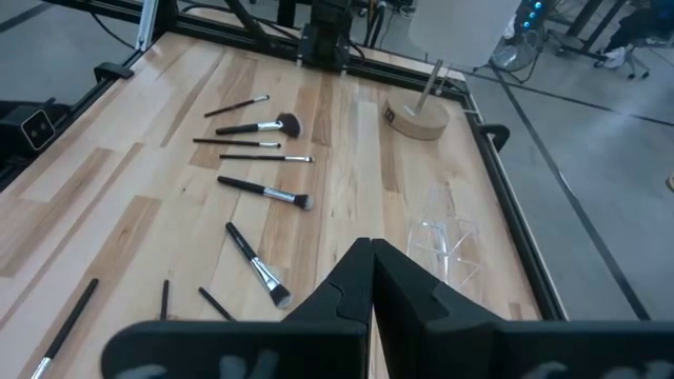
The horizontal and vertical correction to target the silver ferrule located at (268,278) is 0.10 m left and 0.19 m down.
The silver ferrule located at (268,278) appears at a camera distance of 0.42 m.
